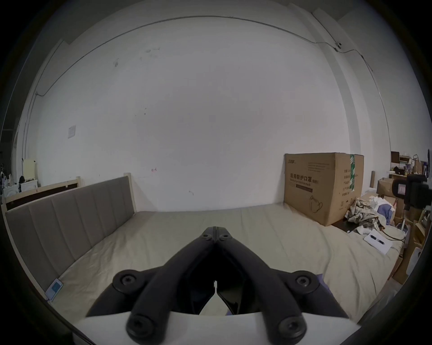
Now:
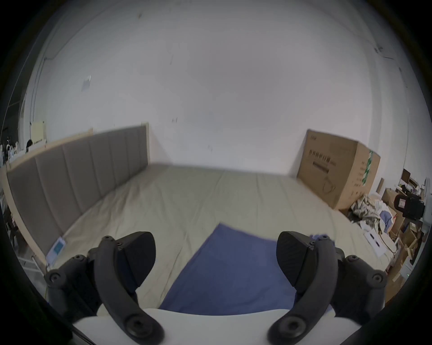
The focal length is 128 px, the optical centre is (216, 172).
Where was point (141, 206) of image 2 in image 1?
[127, 255]
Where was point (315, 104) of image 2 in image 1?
[287, 126]
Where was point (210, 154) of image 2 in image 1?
[192, 198]
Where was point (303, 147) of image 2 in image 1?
[283, 172]
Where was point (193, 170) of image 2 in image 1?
[177, 216]
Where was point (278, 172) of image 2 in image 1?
[263, 203]
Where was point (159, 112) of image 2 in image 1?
[139, 162]
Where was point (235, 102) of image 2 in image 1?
[208, 144]
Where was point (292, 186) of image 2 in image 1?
[279, 215]
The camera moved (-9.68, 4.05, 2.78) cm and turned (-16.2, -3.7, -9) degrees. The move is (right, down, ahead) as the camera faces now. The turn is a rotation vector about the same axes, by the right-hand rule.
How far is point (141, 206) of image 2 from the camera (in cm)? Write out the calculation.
Match in image 1: (127, 255)
Lens distortion: too large to triangulate
Estimated depth ≈ 54.7 cm
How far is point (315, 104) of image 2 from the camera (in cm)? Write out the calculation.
Match in image 1: (287, 126)
Lens distortion: too large to triangulate
Estimated depth ≈ 89.1 cm
